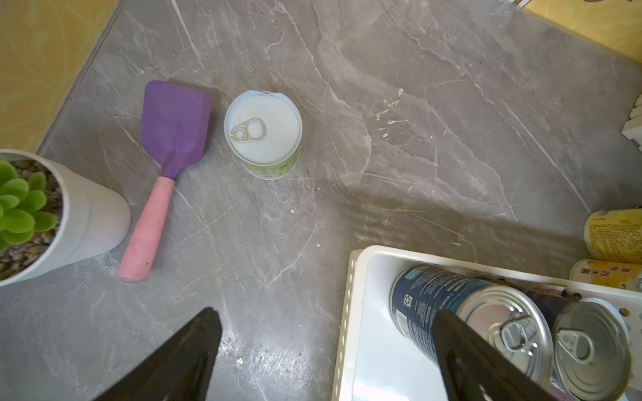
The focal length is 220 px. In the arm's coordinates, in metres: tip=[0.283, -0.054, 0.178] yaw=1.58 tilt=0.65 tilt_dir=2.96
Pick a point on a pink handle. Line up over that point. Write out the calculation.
Pink handle: at (137, 262)
Going straight down, the gripper lands at: (301, 266)
Offset right in the image ≈ -0.160 m
Offset up in the image ≈ 0.010 m
Image right, in the arm's axes = (cos(yaw), sin(yaw)) = (cos(1.58), sin(1.58)) = (-0.009, 1.000)
Image up, in the arm's axes = (-sin(yaw), cos(yaw)) = (-1.000, -0.009)
Move = offset right · image right + offset up · image up = -0.160 · (-0.009, 1.000) + 0.010 · (-1.000, -0.009) = (-0.009, -0.160) m
Target = tip + move = (0.283, -0.054) + (-0.009, -0.160) = (0.274, -0.214) m
Distance to move = √((-0.009)² + (-0.160)²) = 0.160 m
Lined up before moving (within 0.02 m)? 0.160 ≥ 0.02, so no
